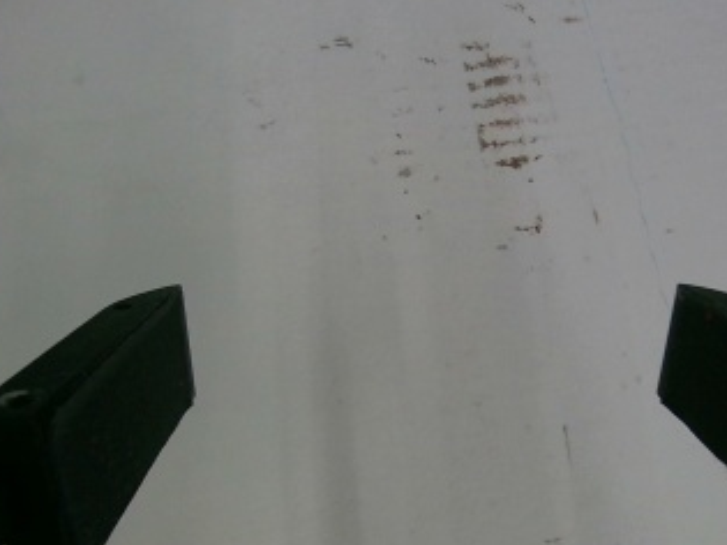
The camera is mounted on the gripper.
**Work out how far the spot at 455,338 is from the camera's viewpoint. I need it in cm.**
22.0 cm

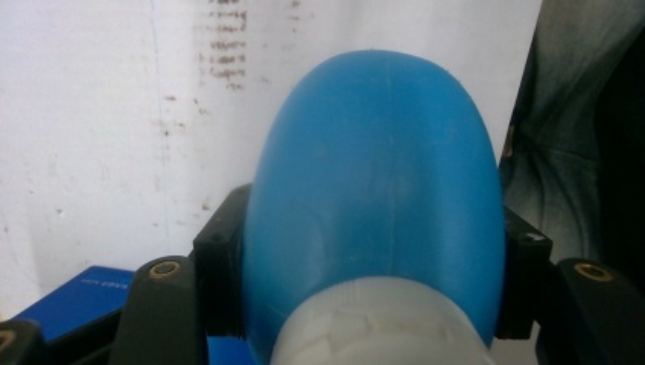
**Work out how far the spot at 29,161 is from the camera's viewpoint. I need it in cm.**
31.6 cm

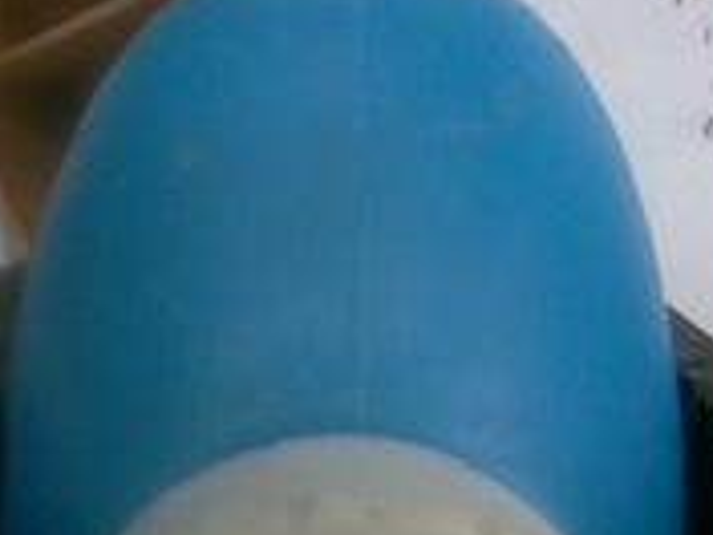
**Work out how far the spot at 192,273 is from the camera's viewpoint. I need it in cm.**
6.6 cm

